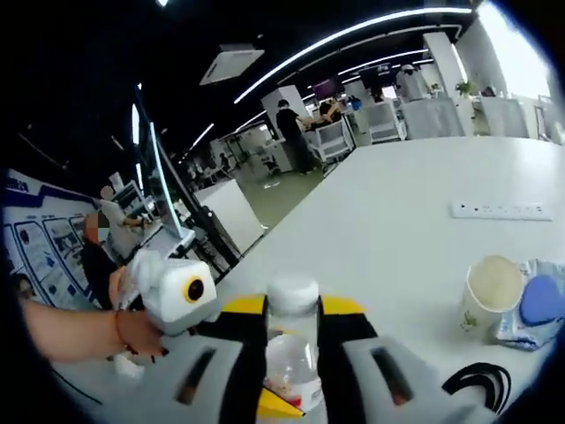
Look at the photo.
Input: Kindly provide the distance between the surface at column 247, row 244 and the surface at column 322, row 243. Measure in m.
Output: 1.73
Input: Please tell me the depth of the surface at column 193, row 168 as seen from the camera. Measure in m.
Output: 4.91
Input: Is the surface at column 247, row 143 at less than 2.7 m from the camera? Return a boolean.
Output: False
Input: Determine the distance from the surface at column 247, row 143 to the surface at column 161, row 304. Measure in m.
Output: 5.62
Input: I'd like the distance from the camera to the surface at column 383, row 116. Measure in m.
Output: 1.90
